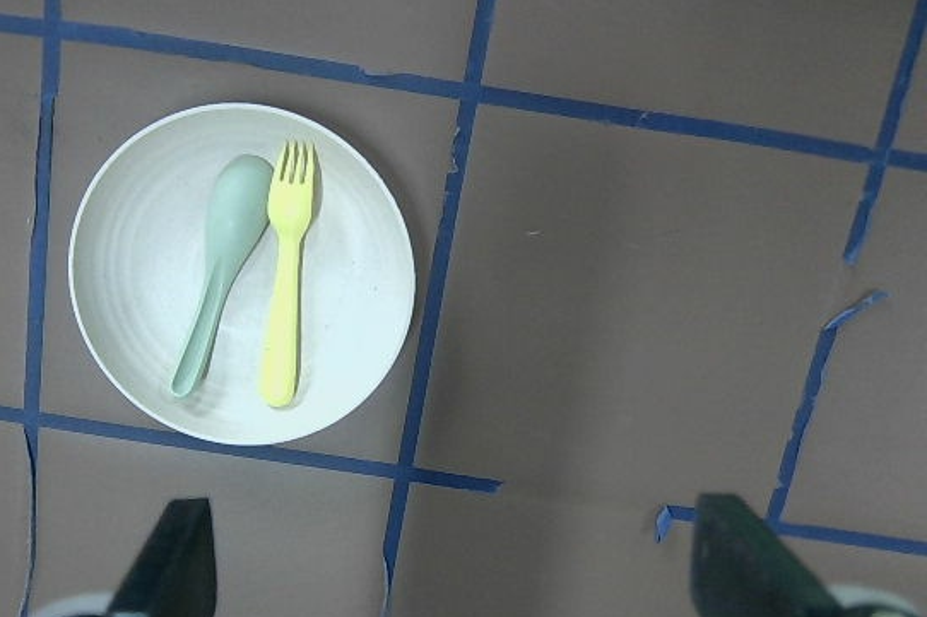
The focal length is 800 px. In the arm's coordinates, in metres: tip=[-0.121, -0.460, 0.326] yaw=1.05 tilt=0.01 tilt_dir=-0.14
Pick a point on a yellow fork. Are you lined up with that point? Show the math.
Yellow fork: pixel (295, 171)
Going straight down, the gripper lands at: (423, 269)
Error right in the image ≈ -0.072 m
Error up in the image ≈ 0.059 m
Image right, in the arm's axes = (cos(yaw), sin(yaw)) = (cos(1.05), sin(1.05)) = (0.498, 0.867)
Image up, in the arm's axes = (-sin(yaw), cos(yaw)) = (-0.867, 0.498)
Move = error right · image right + error up · image up = -0.072 · (0.498, 0.867) + 0.059 · (-0.867, 0.498) = (-0.087, -0.033) m
Goal = tip + move = (-0.121, -0.460) + (-0.087, -0.033) = (-0.208, -0.493) m
Distance to move = √((-0.087)² + (-0.033)²) = 0.093 m
Lined up (within 0.02 m)? 0.093 ≥ 0.02, so no
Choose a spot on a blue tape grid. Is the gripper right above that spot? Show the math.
Blue tape grid: pixel (50, 26)
Going straight down, the gripper lands at: (423, 269)
Error right in the image ≈ -0.208 m
Error up in the image ≈ 0.142 m
Image right, in the arm's axes = (cos(yaw), sin(yaw)) = (cos(1.05), sin(1.05)) = (0.498, 0.867)
Image up, in the arm's axes = (-sin(yaw), cos(yaw)) = (-0.867, 0.498)
Move = error right · image right + error up · image up = -0.208 · (0.498, 0.867) + 0.142 · (-0.867, 0.498) = (-0.227, -0.110) m
Goal = tip + move = (-0.121, -0.460) + (-0.227, -0.110) = (-0.348, -0.570) m
Distance to move = √((-0.227)² + (-0.110)²) = 0.252 m
Lined up (within 0.02 m)? 0.252 ≥ 0.02, so no
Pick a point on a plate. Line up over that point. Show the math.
Plate: pixel (137, 231)
Going straight down, the gripper lands at: (423, 269)
Error right in the image ≈ -0.168 m
Error up in the image ≈ 0.026 m
Image right, in the arm's axes = (cos(yaw), sin(yaw)) = (cos(1.05), sin(1.05)) = (0.498, 0.867)
Image up, in the arm's axes = (-sin(yaw), cos(yaw)) = (-0.867, 0.498)
Move = error right · image right + error up · image up = -0.168 · (0.498, 0.867) + 0.026 · (-0.867, 0.498) = (-0.106, -0.133) m
Goal = tip + move = (-0.121, -0.460) + (-0.106, -0.133) = (-0.227, -0.593) m
Distance to move = √((-0.106)² + (-0.133)²) = 0.170 m
Already lined up (within 0.02 m)? 0.170 ≥ 0.02, so no
